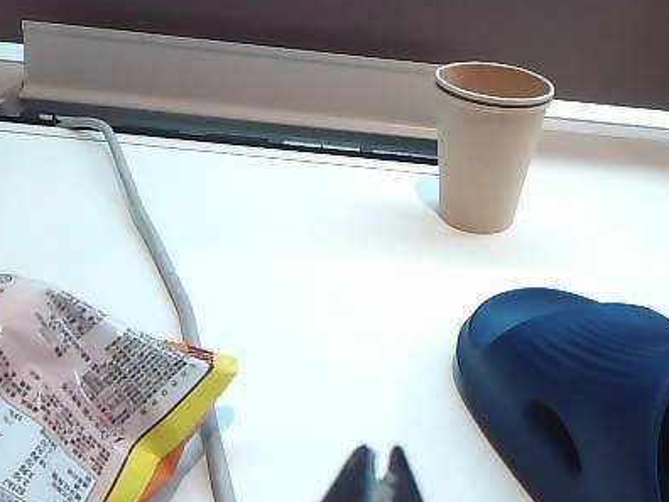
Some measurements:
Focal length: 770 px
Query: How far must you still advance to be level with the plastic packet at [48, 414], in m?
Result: around 0.108 metres
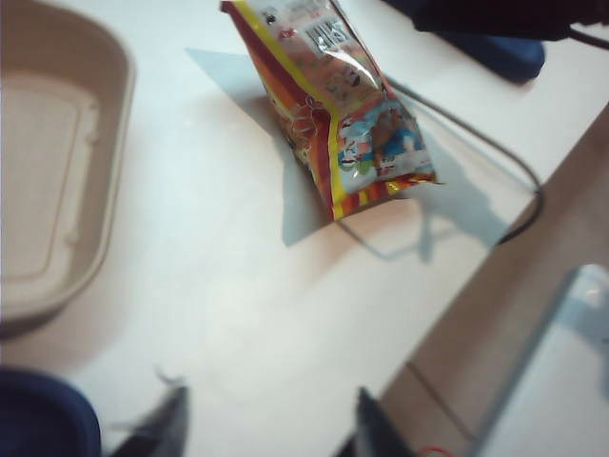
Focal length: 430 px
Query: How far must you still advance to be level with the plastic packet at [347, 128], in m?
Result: around 0.237 metres
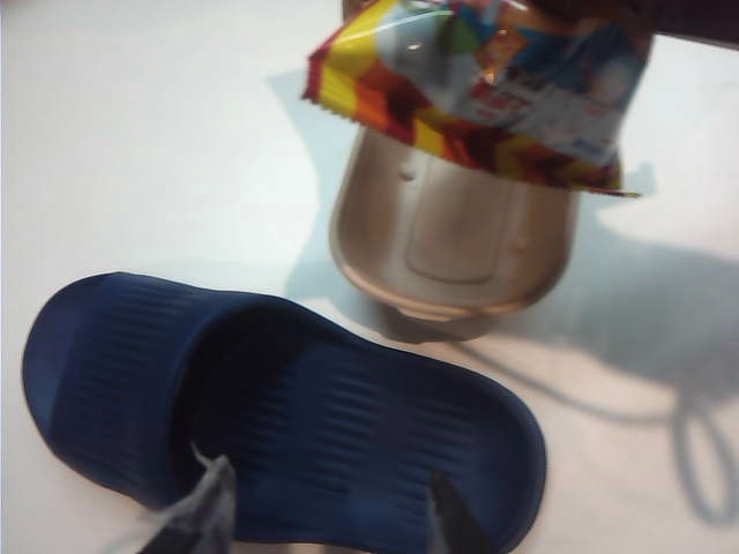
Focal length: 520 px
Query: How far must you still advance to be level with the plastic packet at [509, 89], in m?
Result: around 0.091 metres
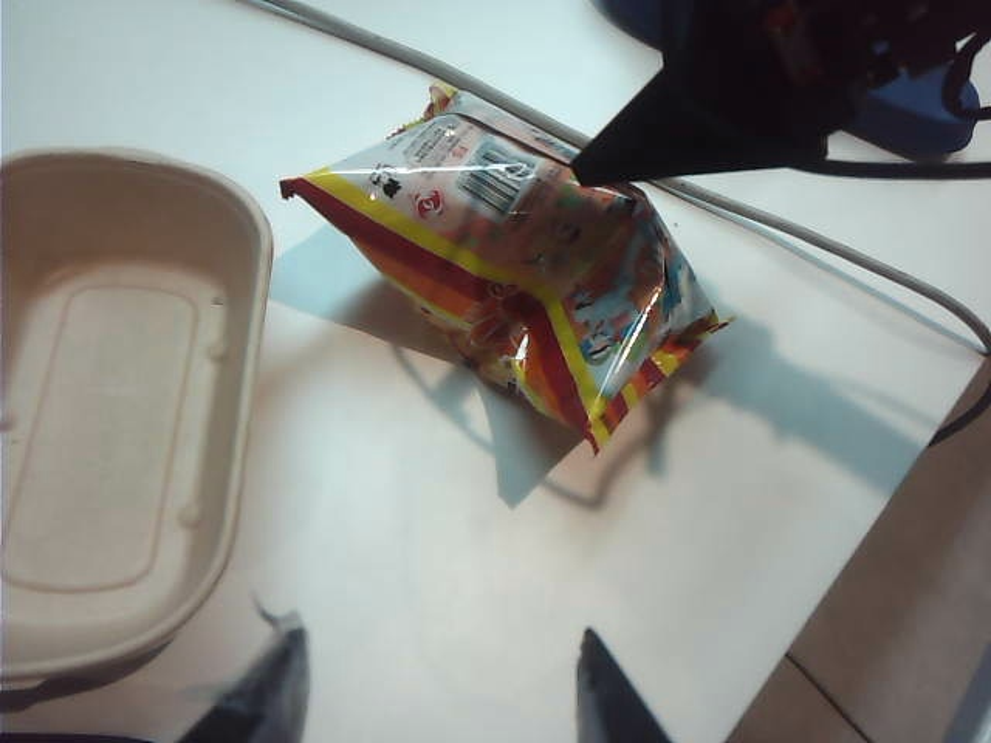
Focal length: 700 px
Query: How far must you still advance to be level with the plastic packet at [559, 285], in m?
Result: around 0.201 metres
